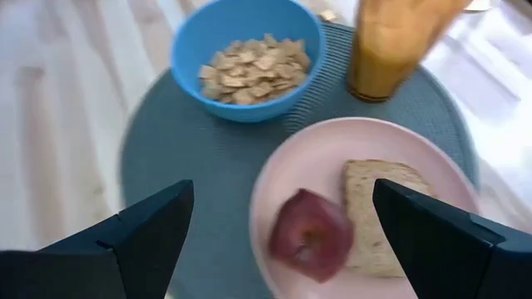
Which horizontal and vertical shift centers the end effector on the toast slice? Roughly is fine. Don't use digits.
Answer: Three inches right; four inches down.
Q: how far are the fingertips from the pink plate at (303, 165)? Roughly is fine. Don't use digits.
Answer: Six inches.
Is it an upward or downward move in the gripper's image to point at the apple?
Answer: Down.
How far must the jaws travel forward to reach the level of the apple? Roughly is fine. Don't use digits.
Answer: Two inches.
